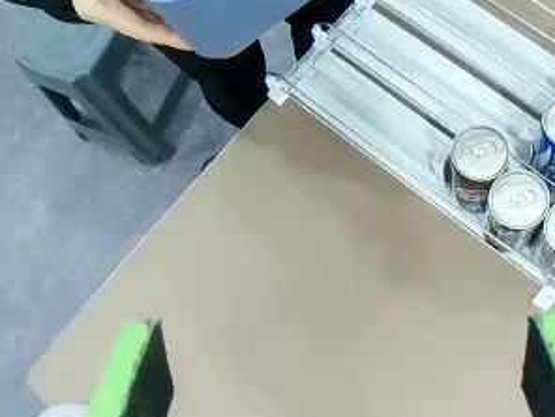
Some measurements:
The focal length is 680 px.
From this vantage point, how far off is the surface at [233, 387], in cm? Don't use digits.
sixty-eight centimetres

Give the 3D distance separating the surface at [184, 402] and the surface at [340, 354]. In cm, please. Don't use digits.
seventeen centimetres

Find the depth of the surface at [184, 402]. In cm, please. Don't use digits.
sixty-nine centimetres

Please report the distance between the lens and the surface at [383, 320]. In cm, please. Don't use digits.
sixty-six centimetres

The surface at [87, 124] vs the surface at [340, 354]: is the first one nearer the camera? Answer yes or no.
no

